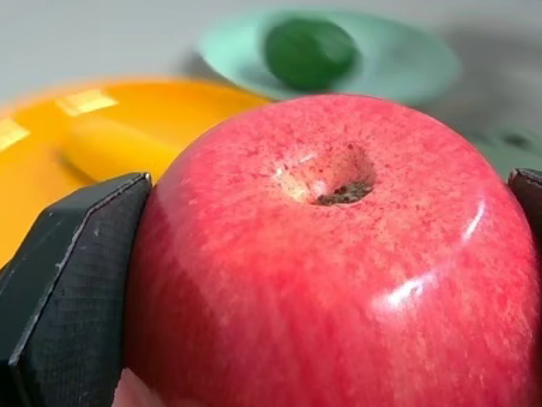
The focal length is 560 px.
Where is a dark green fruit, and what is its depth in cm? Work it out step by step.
Pixel: (311, 54)
Edge pixels: (264, 54), (359, 54)
Size in the image = 359 − 264 = 95 px
Physical size ≈ 6.7 cm
Distance = focal length × physical size ÷ size in the image = 560 × 6.7 ÷ 95 = 39.5 cm
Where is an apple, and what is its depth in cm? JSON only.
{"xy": [342, 317], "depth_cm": 6.5}
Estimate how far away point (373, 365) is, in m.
0.064
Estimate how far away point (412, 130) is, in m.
0.096
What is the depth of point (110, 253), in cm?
8.0
